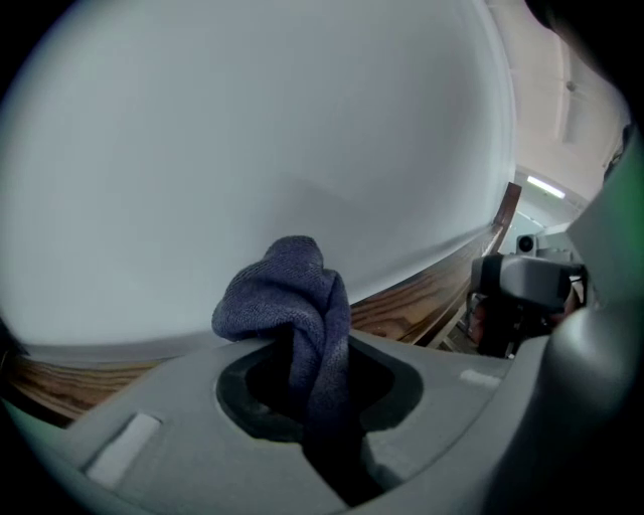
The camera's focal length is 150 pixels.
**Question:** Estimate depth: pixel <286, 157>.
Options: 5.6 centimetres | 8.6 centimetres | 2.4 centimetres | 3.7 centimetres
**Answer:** 8.6 centimetres

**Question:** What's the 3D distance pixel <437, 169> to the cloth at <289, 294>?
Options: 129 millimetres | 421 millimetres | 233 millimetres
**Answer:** 233 millimetres

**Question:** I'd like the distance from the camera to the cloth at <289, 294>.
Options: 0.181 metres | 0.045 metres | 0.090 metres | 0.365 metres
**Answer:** 0.090 metres

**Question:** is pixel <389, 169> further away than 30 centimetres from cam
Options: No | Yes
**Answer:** No

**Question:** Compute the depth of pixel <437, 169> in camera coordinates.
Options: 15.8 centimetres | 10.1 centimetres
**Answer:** 15.8 centimetres

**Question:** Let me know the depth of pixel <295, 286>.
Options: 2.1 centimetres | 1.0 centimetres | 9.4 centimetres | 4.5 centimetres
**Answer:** 9.4 centimetres

